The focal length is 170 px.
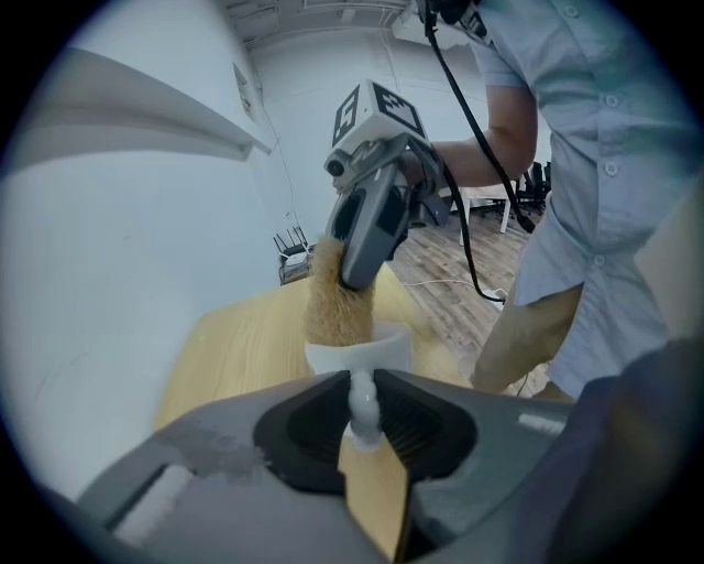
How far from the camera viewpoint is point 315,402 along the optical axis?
2.58 inches

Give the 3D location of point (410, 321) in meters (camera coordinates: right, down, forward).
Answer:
(0.089, 0.059, 0.258)

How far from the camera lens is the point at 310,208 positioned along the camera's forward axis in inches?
76.33

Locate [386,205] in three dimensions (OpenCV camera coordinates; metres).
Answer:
(0.021, -0.054, 0.107)

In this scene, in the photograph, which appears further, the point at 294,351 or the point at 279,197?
the point at 279,197

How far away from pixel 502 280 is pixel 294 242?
2036 mm

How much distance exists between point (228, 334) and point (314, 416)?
38.6 cm

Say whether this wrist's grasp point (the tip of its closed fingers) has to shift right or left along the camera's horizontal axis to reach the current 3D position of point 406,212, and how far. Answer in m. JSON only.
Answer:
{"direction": "right", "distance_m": 0.030}

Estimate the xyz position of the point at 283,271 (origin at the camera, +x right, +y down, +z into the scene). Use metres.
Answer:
(-0.609, -0.110, 1.323)

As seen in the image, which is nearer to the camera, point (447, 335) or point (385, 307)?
point (385, 307)

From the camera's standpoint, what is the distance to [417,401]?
0.061 m

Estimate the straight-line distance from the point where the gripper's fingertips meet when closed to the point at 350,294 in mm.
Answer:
48

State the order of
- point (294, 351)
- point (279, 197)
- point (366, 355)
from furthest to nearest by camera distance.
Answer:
point (279, 197) → point (294, 351) → point (366, 355)

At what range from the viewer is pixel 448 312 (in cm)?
102.3

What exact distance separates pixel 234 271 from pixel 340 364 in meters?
0.868

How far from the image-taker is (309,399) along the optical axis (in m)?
0.064

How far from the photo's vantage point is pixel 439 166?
11.9 cm

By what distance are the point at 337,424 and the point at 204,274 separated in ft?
2.370

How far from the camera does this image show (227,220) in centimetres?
74.0

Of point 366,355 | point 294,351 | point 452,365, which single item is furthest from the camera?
point 294,351

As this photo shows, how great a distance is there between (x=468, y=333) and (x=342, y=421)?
1.063m

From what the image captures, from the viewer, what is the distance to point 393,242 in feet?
0.373

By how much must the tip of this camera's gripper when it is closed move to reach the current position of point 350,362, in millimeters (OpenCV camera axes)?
(-12, 6, 9)

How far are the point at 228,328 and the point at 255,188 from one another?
1.442 meters

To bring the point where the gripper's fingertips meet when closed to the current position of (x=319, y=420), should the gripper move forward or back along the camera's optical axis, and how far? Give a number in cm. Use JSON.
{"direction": "back", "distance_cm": 4.5}

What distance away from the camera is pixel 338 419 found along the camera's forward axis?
82 millimetres

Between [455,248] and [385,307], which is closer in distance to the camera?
[385,307]
